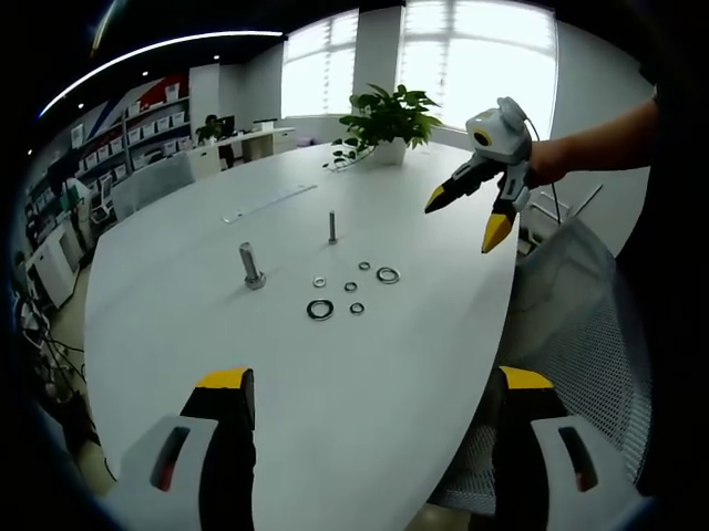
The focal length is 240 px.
How much farther the surface at (534,118) is than the surface at (422,416) from the camera: 1.291m.
The camera is separated from the surface at (229,107) by 3.274m.
Going straight from the surface at (177,358) to the surface at (483,323) covers 0.401m.
The z-distance from the camera to the surface at (418,399) is 0.204m.
The distance between the lens and the surface at (483,323) is 0.285m.
Looking through the camera, the surface at (177,358) is about 0.204m away.
The z-distance from the camera to the surface at (298,207) is 0.542m.
